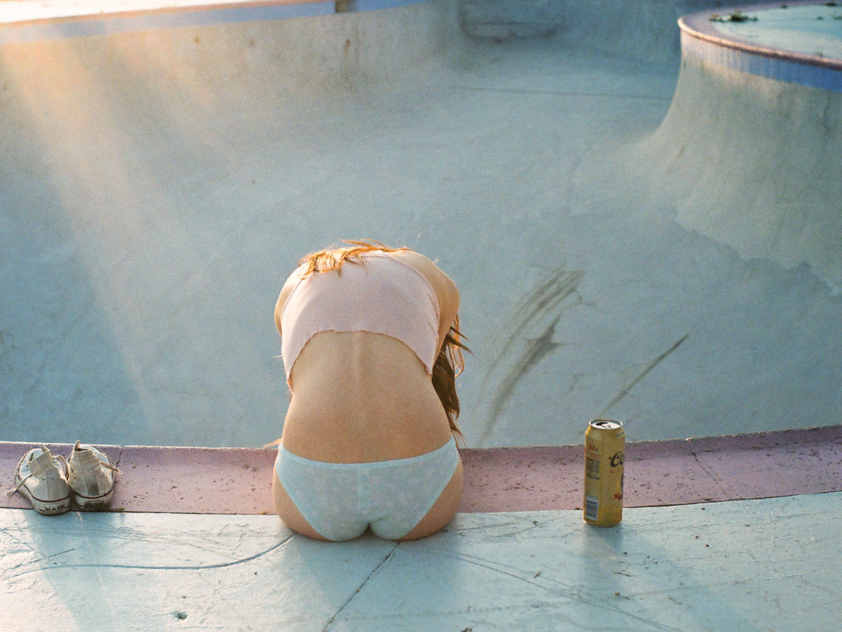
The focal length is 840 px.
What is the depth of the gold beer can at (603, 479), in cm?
243.9
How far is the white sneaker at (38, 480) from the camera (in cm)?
265.4
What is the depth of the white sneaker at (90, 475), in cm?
269.3
